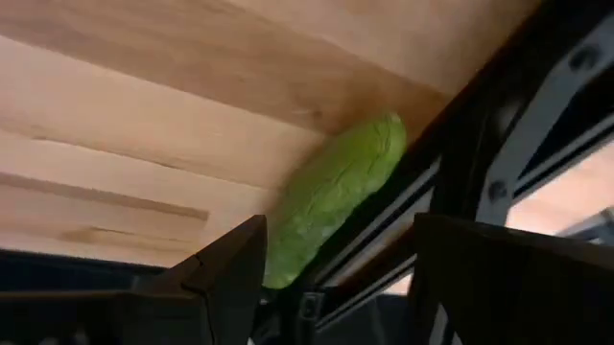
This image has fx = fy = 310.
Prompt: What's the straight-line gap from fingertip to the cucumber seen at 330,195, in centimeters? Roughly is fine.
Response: 4 cm.

